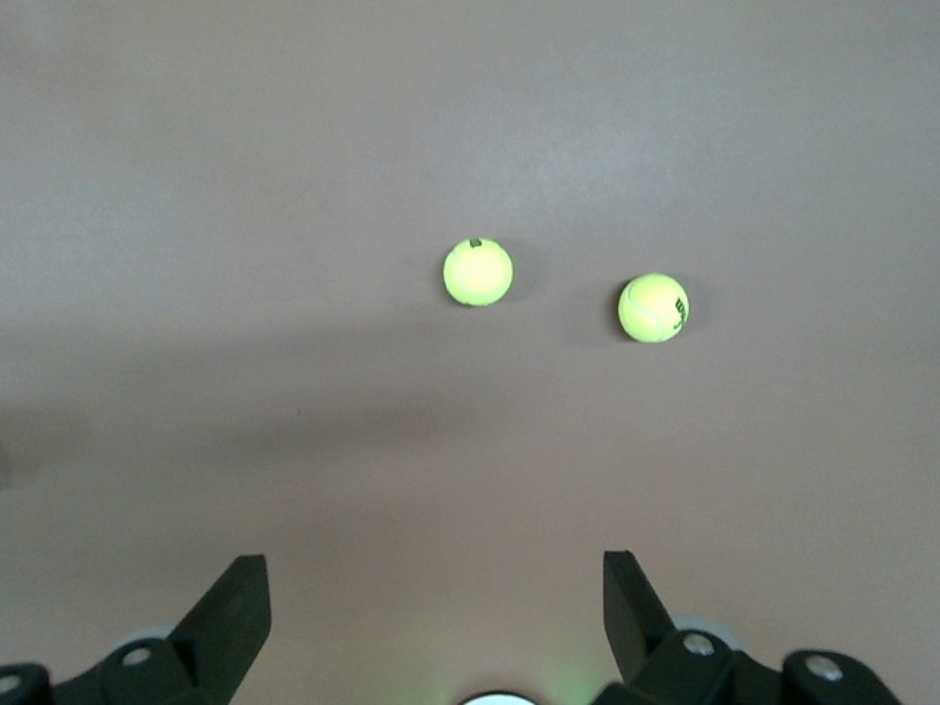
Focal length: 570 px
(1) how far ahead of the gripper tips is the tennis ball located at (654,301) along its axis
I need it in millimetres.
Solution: 389 millimetres
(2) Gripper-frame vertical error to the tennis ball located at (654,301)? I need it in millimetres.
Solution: Up 66 millimetres
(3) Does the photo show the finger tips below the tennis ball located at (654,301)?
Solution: Yes
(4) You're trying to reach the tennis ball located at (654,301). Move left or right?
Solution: Right
